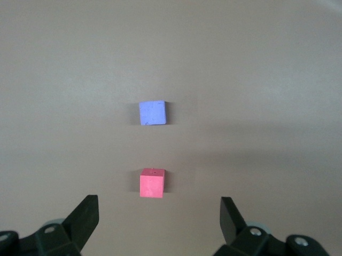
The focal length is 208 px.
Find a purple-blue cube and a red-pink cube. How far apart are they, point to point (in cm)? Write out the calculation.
Purple-blue cube: at (153, 113), depth ~ 51.5 cm
Red-pink cube: at (152, 183), depth ~ 53.9 cm
Offset in the image plane ~ 18.2 cm
Depth offset = 53.9 - 51.5 = 2.4 cm
Distance = sqrt(offset in the image plane**2 + depth offset**2) = sqrt(18.2**2 + 2.4**2) = 18.4 cm
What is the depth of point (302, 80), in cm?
55.6
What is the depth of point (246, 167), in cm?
58.7
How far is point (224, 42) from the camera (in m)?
0.548
